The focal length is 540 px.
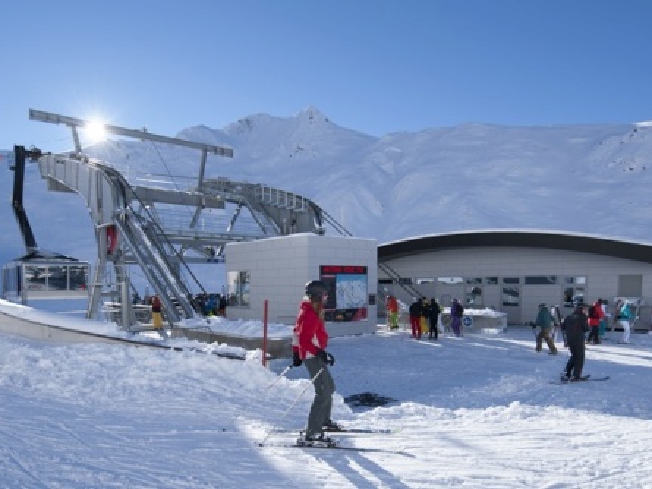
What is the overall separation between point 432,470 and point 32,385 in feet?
21.8

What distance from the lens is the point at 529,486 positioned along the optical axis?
14.8ft

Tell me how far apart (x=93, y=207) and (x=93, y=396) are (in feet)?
50.6

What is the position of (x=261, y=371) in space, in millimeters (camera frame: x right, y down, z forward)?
(-1117, 2176, 9254)

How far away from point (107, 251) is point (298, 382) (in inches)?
576

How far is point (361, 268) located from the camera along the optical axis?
18.6 m

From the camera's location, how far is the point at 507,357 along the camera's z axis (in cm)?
1396

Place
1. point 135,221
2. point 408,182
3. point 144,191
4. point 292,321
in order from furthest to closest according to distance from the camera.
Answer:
point 408,182, point 144,191, point 135,221, point 292,321

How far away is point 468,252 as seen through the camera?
25.3m

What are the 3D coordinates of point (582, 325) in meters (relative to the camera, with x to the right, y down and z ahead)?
(4.87, 1.55, 10.50)

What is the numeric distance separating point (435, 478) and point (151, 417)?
3.77 metres

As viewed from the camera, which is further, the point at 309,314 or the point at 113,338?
the point at 113,338

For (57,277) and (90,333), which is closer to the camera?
(90,333)

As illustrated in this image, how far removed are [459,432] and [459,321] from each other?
12.8 metres

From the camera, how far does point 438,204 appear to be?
70.0 metres

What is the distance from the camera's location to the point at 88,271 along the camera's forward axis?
28.2 metres

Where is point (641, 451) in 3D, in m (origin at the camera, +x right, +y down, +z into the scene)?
(3.12, 2.06, 5.50)

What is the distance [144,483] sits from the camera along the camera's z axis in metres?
4.46

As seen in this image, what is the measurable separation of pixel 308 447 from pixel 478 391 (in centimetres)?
517

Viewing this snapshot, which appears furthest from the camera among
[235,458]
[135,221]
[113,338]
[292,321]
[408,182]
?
[408,182]

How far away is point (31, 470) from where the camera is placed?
4731 millimetres

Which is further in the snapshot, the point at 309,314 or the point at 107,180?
the point at 107,180

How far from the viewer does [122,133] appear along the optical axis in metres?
25.6
